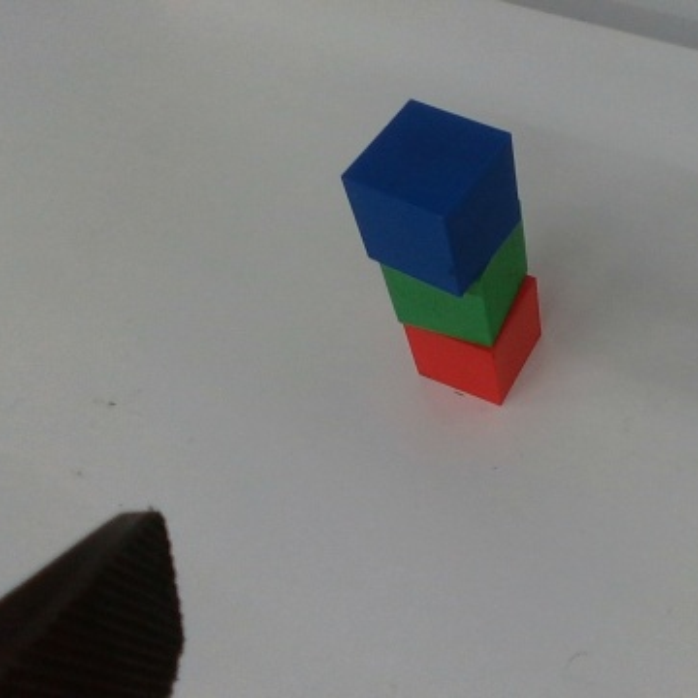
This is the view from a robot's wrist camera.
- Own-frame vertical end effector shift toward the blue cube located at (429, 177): up
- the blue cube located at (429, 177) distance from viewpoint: 34.8 centimetres
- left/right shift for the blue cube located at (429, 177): 1.4 centimetres to the left
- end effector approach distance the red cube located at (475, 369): 29.6 centimetres
